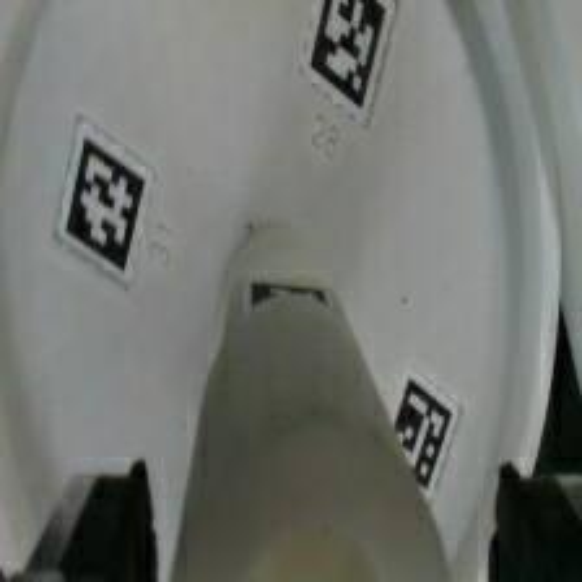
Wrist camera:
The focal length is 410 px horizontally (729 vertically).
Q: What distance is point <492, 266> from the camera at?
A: 15.7 centimeters
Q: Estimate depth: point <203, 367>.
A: 15.0 centimeters
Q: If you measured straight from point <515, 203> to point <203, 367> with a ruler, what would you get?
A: 11.9 centimeters
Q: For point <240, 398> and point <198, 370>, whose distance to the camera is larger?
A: point <198, 370>
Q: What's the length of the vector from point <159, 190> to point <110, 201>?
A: 1.6 centimeters
